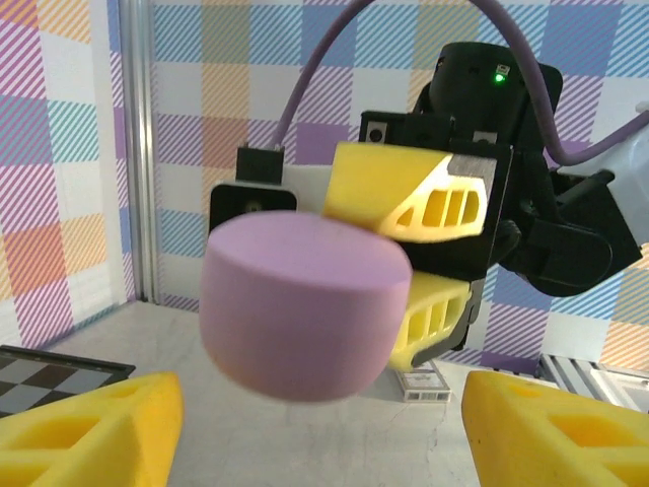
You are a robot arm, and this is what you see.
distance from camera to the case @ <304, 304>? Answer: 2.5 inches
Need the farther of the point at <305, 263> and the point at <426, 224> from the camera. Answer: the point at <426, 224>
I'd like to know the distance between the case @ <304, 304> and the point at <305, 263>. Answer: 0.4 inches
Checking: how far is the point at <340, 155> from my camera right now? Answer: 4.4 inches
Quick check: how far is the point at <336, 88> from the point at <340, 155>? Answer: 22.4 inches
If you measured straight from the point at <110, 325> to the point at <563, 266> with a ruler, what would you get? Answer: 25.5 inches
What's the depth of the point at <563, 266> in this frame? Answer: 8.8 inches
